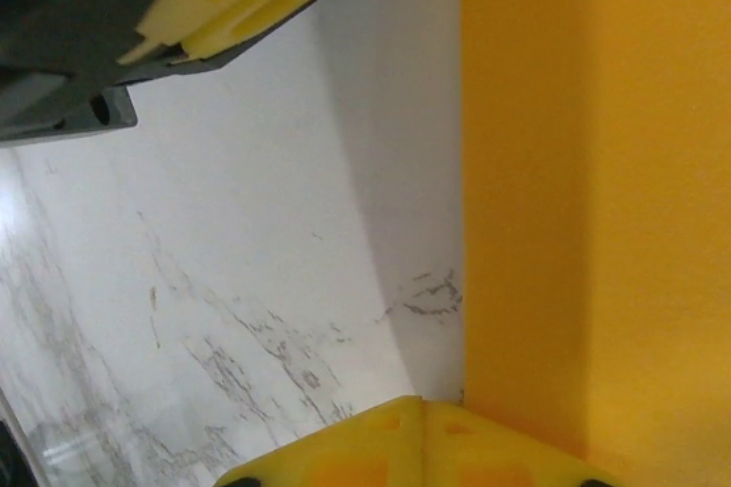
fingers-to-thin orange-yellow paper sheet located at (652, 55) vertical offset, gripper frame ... 6.5 centimeters up
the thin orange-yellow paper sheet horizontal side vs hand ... right
